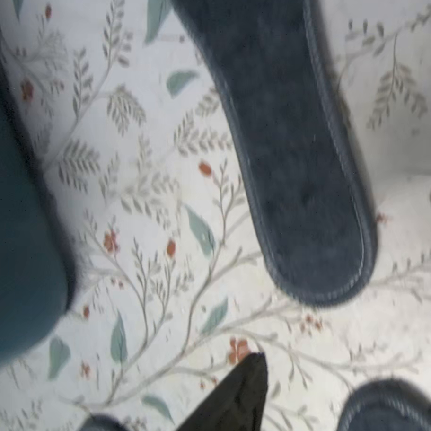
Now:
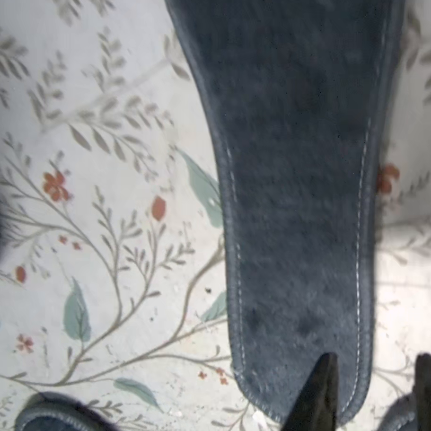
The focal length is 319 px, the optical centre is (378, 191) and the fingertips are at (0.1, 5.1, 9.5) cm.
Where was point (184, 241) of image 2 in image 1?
[187, 271]
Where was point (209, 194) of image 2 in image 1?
[202, 232]
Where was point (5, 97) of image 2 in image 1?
[86, 186]
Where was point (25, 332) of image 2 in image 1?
[86, 360]
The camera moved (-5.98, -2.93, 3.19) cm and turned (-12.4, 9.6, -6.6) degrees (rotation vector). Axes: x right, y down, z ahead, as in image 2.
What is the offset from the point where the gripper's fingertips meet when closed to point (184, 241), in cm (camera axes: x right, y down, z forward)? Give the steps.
Same point in image 1: (187, 271)
Lens distortion: small
With the camera's turn undone = (187, 271) rotated by (12.4, -9.6, 6.6) degrees = (107, 178)
Disparity in x = 107 - 184 = -77 px
Pixels from centre = 107 - 378 = -271 px
Depth = (focal length * move right - pixels from centre * move ahead) / disparity = (319 * (-5.98) - (-271) * 3.19) / (-77) = (-1907.62 - (-864.49)) / (-77) = -1043.13 / (-77) = 13.5 cm
Right of the camera = (x - centre x) * depth / focal length = (184 - 378) * 13.5 / 319 = -8.2 cm
Down from the camera = (y - centre y) * depth / focal length = (241 - 191) * 13.5 / 319 = 2.1 cm
From the fingertips = (right, down, depth) - fingertips = (-8.2, 2.1, 13.5) - (0.1, 5.1, 9.5) = (-8.3, -3.0, 4.0) cm
Between the fingers? no
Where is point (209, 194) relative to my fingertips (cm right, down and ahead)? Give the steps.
Same point in image 1: (202, 232)
Lens distortion: small
With the camera's turn undone = (202, 232) rotated by (12.4, -9.6, 6.6) degrees = (124, 137)
Disparity in x = 124 - 209 = -85 px
Pixels from centre = 124 - 378 = -254 px
Depth = (focal length * move right - pixels from centre * move ahead) / disparity = (319 * (-5.98) - (-254) * 3.19) / (-85) = (-1907.62 - (-810.26)) / (-85) = -1097.36 / (-85) = 12.9 cm
Right of the camera = (x - centre x) * depth / focal length = (209 - 378) * 12.9 / 319 = -6.8 cm
Down from the camera = (y - centre y) * depth / focal length = (194 - 191) * 12.9 / 319 = 0.1 cm
From the fingertips = (right, down, depth) - fingertips = (-6.8, 0.1, 12.9) - (0.1, 5.1, 9.5) = (-6.9, -5.0, 3.4) cm
Between the fingers? no
